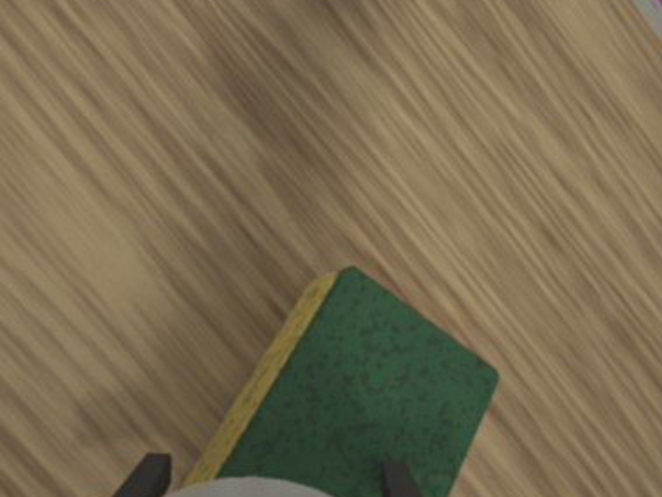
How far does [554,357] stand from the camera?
223 mm

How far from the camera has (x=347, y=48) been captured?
214 mm

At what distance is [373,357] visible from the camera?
0.148 m

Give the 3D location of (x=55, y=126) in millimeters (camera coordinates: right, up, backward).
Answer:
(-101, 44, -163)

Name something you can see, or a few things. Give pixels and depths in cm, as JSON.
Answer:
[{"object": "sponge", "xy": [354, 401], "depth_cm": 14.3}]

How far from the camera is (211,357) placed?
168mm

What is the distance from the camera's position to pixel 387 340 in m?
0.150

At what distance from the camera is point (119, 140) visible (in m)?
0.170

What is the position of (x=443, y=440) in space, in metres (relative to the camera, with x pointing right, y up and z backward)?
(0.036, -0.063, -0.151)

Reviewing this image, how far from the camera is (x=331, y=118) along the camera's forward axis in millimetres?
204

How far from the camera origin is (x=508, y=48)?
250mm
